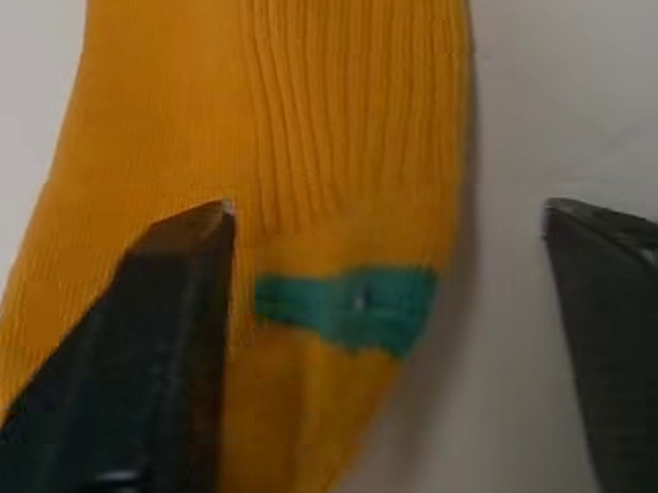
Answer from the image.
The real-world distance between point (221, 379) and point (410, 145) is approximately 3.7 cm.
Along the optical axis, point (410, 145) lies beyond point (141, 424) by 3.9 cm.
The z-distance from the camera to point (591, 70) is 10.5 cm.
